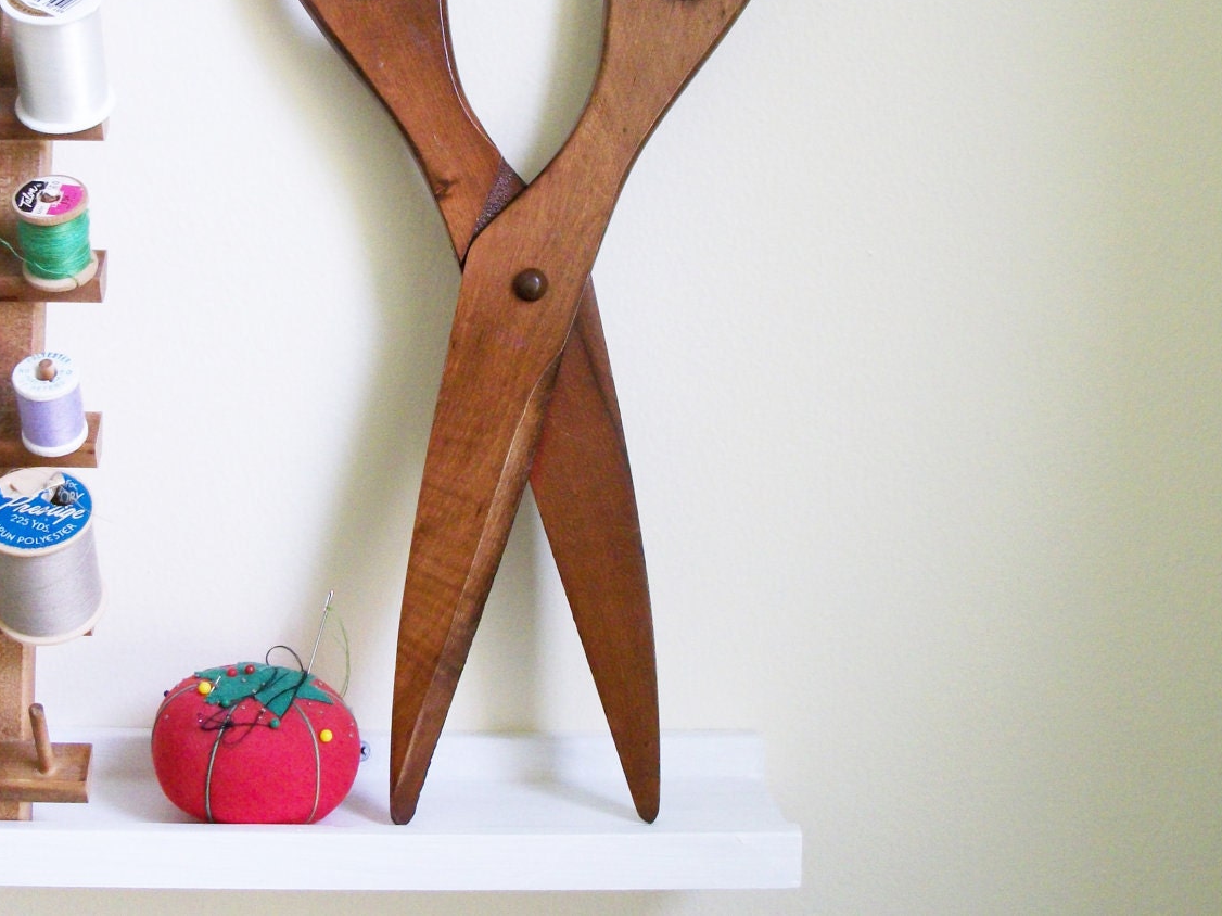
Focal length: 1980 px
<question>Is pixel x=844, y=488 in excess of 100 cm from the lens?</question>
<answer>no</answer>
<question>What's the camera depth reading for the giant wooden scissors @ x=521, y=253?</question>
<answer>It's roughly 63.6 cm from the lens.</answer>
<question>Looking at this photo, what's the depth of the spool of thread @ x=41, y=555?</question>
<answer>Roughly 63.3 cm.</answer>
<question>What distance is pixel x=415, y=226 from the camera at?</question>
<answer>Close to 67.2 cm.</answer>
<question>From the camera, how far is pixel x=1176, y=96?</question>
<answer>That's 67.5 cm.</answer>
